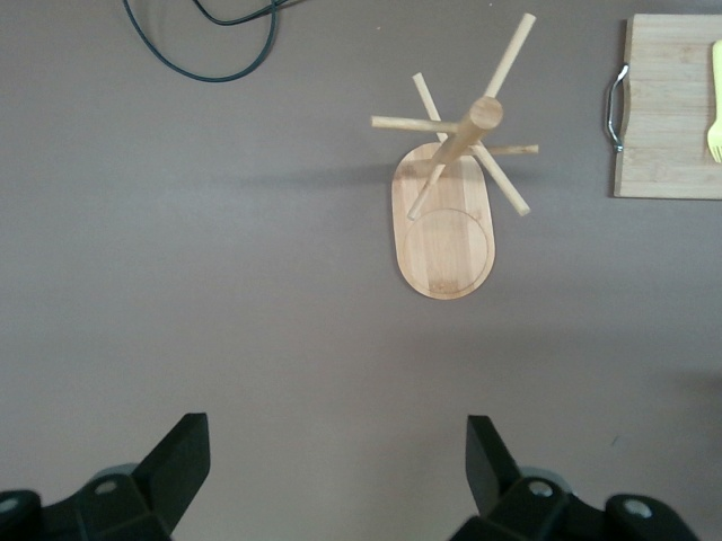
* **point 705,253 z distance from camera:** 62 centimetres.
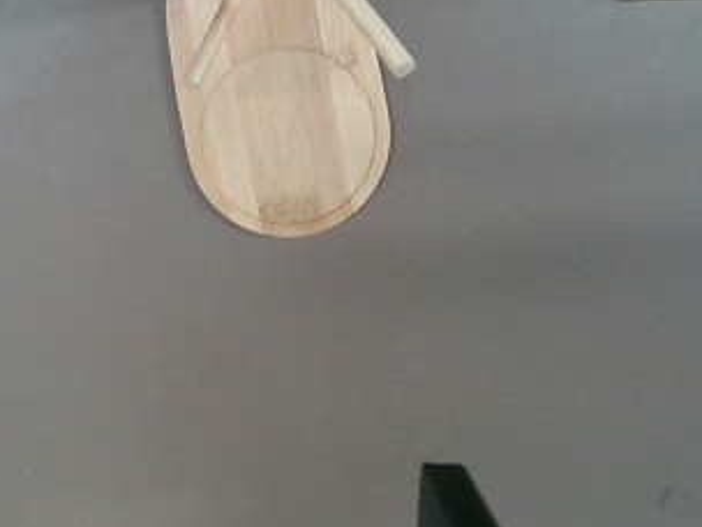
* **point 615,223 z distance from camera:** 66 centimetres.
